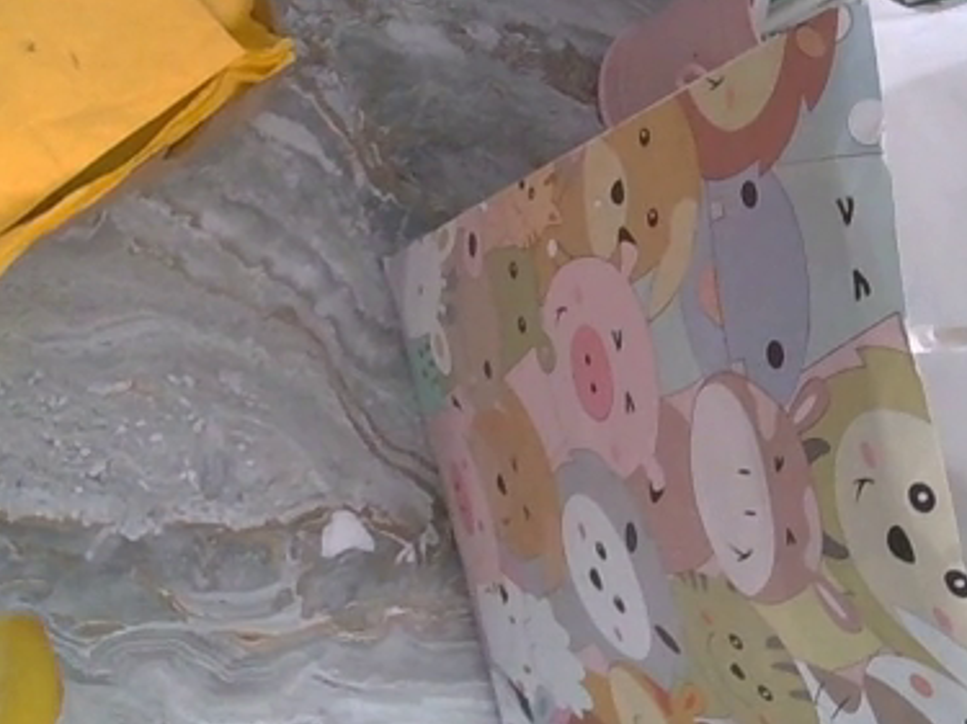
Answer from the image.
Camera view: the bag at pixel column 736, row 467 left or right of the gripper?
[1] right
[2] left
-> 1
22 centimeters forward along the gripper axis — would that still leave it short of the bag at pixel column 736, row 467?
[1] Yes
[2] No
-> 2
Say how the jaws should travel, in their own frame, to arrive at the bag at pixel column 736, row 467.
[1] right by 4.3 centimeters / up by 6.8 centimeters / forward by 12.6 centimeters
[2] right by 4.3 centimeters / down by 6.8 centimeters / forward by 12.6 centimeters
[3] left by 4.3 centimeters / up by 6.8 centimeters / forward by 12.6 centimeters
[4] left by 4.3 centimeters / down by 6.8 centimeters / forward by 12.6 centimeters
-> 2
